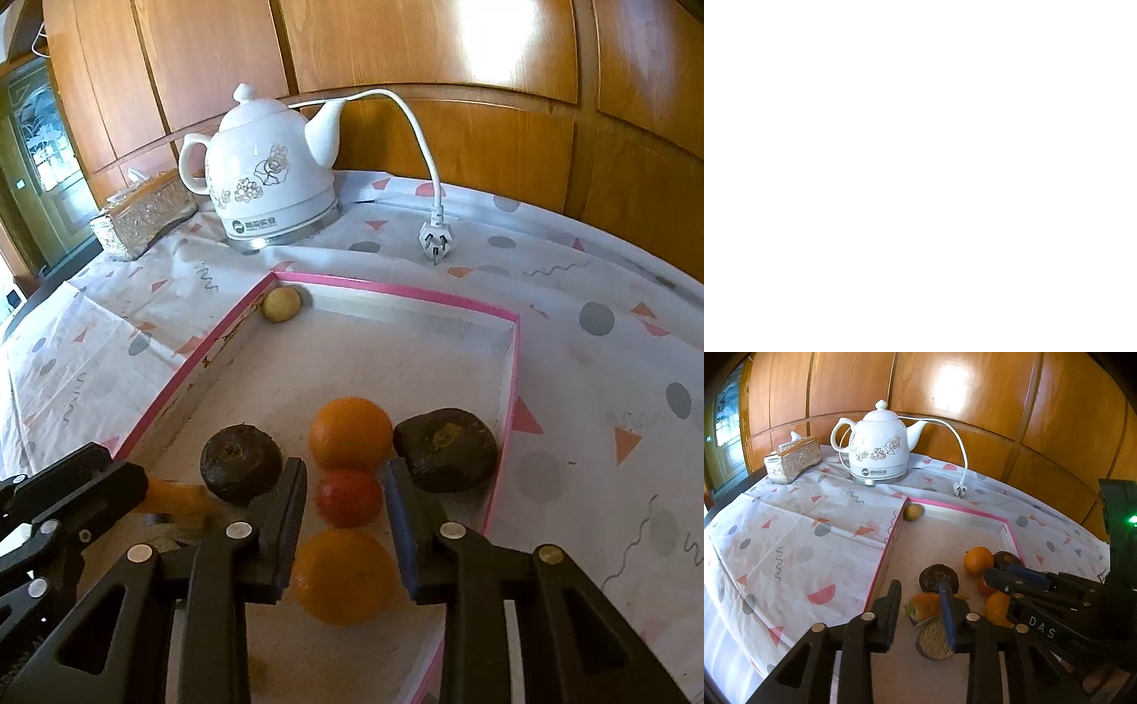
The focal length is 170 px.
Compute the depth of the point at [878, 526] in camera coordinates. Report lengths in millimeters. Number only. 257
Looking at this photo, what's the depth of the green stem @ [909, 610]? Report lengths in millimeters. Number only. 139
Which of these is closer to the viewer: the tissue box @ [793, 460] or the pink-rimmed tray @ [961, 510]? pink-rimmed tray
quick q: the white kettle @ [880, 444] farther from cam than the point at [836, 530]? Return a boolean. true
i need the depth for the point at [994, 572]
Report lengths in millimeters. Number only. 146
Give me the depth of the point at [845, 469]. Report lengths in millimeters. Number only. 401
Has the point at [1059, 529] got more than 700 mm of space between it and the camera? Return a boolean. false
